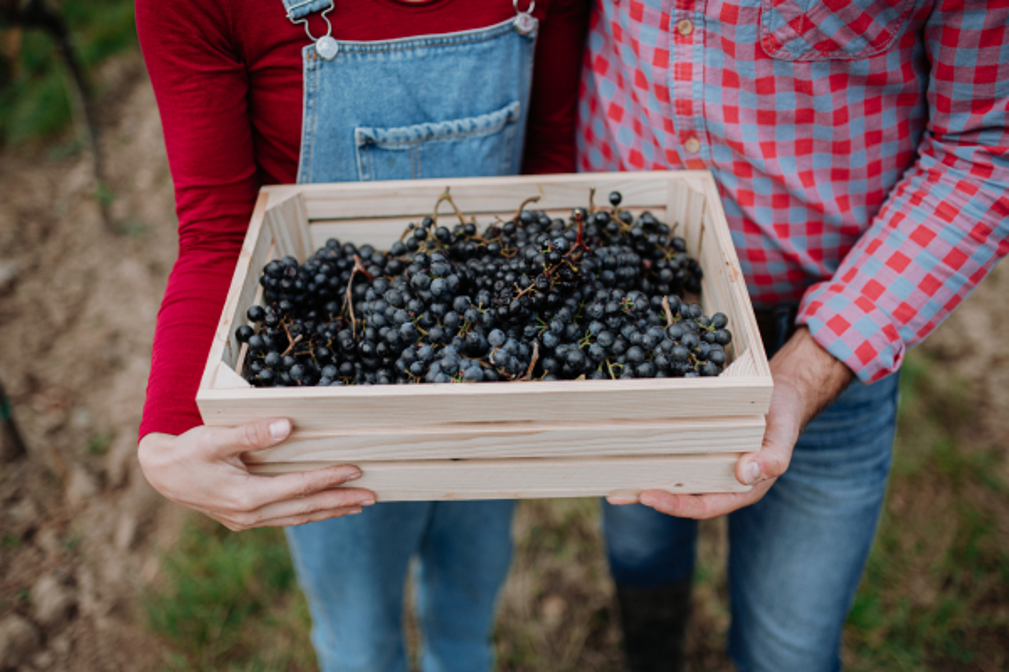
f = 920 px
The wooden crate slat near (x=490, y=402) is how far from the camera?
(A) 6.021 meters
(B) 1.441 meters
(C) 2.946 meters
(D) 0.705 meters
=> D
how far is the plaid shirt cuff near (x=853, y=330) from the wooden crate slat near (x=490, y=402) in real life
(A) 0.351 meters
(B) 0.581 meters
=> A
Report the depth value at the spot at (x=823, y=121).
(A) 1.555 meters
(B) 0.445 meters
(C) 0.832 meters
=> C
How do the plaid shirt cuff and the wooden crate near (x=500, y=414) compare, which is closer to the camera?
(A) the wooden crate
(B) the plaid shirt cuff
=> A
The spot at (x=727, y=414) — depth?
(A) 0.718 meters
(B) 0.342 meters
=> A
